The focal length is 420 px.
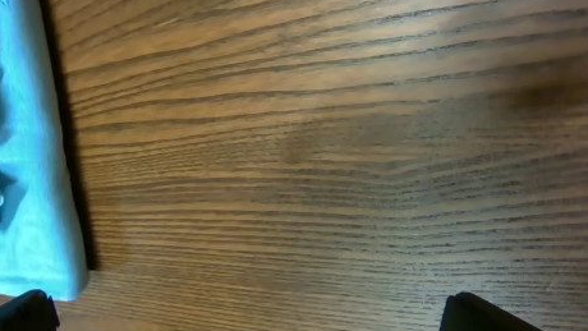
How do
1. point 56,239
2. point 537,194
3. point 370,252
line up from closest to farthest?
point 537,194, point 370,252, point 56,239

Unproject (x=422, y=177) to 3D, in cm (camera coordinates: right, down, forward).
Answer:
(4.7, 0.4, 15.9)

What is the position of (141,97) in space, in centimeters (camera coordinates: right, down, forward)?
(-7.5, -3.3, 19.7)

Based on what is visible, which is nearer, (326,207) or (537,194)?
(537,194)

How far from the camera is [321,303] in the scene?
193 mm

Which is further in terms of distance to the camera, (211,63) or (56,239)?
(56,239)

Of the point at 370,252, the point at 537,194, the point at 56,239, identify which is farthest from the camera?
the point at 56,239

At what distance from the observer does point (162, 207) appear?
0.21 metres

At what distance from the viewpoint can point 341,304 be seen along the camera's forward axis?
189mm

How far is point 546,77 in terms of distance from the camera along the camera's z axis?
136mm

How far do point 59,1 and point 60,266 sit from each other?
5.62 inches

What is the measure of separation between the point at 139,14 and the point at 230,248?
119 millimetres

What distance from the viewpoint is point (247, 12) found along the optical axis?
164 millimetres

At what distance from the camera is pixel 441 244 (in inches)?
6.46

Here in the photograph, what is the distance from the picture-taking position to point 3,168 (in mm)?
204

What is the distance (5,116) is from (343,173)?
0.561 feet

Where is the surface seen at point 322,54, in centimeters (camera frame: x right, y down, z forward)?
(1.1, -4.2, 15.9)

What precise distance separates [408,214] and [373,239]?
1.8 cm

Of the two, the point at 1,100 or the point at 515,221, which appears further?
the point at 1,100

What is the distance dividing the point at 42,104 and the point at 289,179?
0.14 m

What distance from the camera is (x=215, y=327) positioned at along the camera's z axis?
22.5 cm

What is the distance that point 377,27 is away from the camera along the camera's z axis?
14.9cm

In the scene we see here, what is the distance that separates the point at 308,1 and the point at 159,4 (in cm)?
7.0
